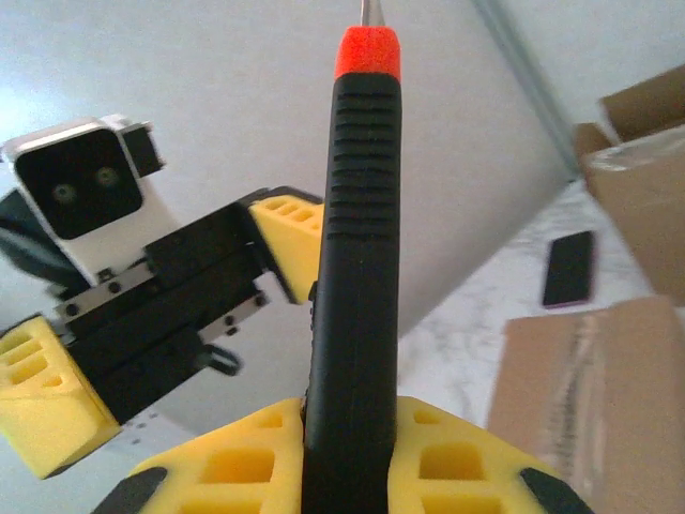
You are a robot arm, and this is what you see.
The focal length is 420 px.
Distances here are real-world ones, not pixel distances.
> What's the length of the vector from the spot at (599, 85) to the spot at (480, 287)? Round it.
38 centimeters
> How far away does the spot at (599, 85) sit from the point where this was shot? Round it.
67 centimeters
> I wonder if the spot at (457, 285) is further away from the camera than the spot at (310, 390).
yes
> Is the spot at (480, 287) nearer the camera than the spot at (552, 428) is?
no
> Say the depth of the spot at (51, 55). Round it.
52 centimeters
